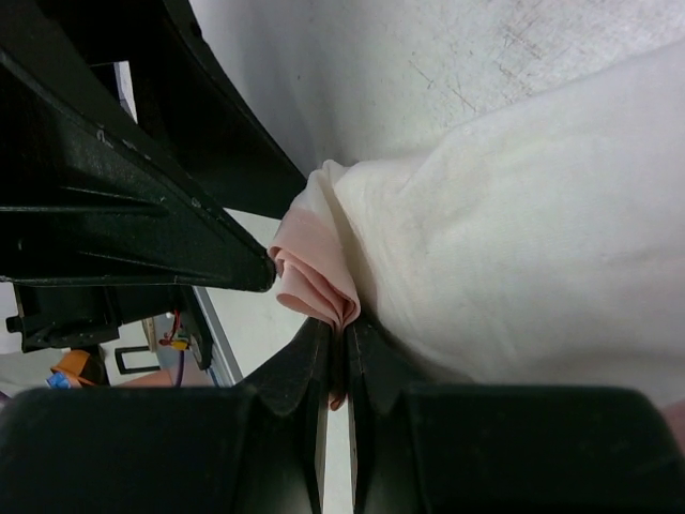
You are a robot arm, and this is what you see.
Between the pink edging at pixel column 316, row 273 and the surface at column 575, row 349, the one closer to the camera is the surface at column 575, row 349.
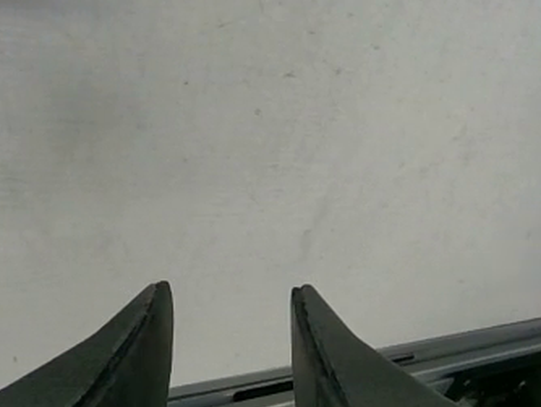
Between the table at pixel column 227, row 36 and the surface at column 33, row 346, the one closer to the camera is the table at pixel column 227, row 36.
